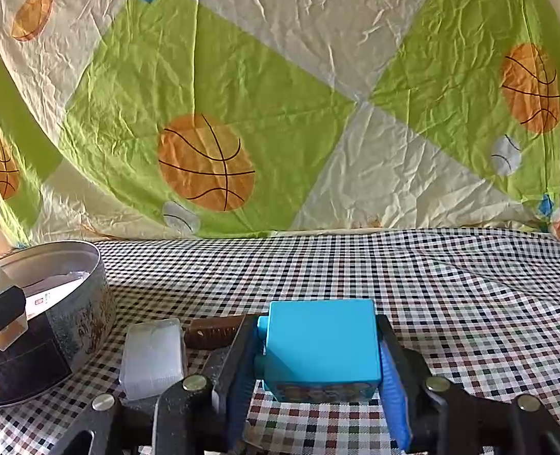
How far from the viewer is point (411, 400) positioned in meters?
0.06

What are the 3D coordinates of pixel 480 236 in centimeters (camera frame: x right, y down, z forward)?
(29.7, 1.2, 40.1)

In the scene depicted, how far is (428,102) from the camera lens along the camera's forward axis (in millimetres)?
407

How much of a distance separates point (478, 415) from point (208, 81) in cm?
47.8

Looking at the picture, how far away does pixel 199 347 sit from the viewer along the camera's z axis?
0.840ft

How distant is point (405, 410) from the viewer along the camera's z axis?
2.42 inches

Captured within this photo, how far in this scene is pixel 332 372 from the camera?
8.8 centimetres

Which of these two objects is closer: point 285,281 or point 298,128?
point 285,281

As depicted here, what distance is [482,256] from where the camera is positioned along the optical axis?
0.37 metres

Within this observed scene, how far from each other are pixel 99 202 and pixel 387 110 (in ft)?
1.72

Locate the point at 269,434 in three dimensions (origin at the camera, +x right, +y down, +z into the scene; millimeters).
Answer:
(-10, 133, 172)

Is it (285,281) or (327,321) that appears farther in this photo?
(285,281)

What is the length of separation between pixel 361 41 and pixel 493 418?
0.47 meters

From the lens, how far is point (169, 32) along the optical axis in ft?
1.31

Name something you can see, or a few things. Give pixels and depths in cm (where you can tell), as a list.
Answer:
- clear plastic box (154,355)
- blue cube (322,342): 9.7 cm
- tin (69,298): 22.9 cm

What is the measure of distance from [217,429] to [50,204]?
66.0cm

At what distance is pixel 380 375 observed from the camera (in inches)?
3.34

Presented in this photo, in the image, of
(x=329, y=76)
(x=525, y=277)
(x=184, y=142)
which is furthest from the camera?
(x=184, y=142)
